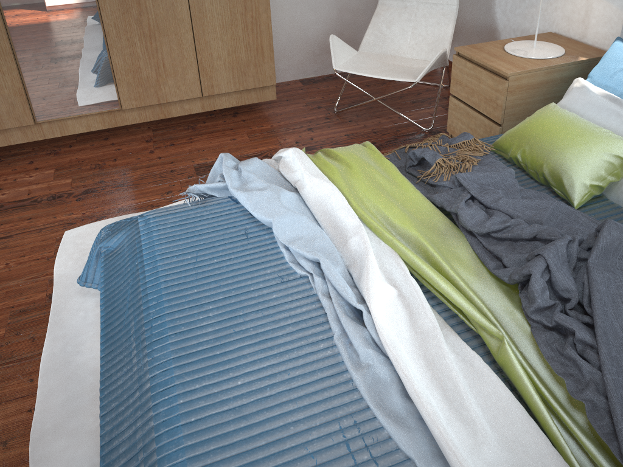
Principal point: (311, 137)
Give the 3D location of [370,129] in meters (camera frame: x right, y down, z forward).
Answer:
(0.34, -0.05, 3.08)

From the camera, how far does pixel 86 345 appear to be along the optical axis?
173cm

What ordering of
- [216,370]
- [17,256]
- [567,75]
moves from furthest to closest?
[567,75] → [17,256] → [216,370]

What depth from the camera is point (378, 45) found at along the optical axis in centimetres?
338

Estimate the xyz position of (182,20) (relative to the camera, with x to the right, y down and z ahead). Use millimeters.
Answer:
(-685, -616, 2812)

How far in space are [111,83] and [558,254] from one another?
2.35 m

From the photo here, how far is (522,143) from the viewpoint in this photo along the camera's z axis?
2000mm

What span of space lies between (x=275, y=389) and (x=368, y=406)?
0.71 feet

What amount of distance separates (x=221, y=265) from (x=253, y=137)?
1479 millimetres

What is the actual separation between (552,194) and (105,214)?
1.87m

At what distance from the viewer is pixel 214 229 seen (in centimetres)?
178

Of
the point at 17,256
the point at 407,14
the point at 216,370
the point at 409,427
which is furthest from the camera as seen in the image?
the point at 407,14

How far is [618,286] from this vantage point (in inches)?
49.0

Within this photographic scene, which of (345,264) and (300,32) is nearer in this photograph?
(345,264)

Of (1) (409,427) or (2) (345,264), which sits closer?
(1) (409,427)

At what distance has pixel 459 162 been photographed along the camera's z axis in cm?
192

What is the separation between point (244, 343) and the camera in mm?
1346

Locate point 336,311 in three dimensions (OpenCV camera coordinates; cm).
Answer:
(6, 45, 137)

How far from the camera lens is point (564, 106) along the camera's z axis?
83.7 inches

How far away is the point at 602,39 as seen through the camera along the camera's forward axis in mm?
2609

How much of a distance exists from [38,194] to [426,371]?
212 centimetres

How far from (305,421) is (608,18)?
2.34 m

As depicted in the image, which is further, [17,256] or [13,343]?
[17,256]
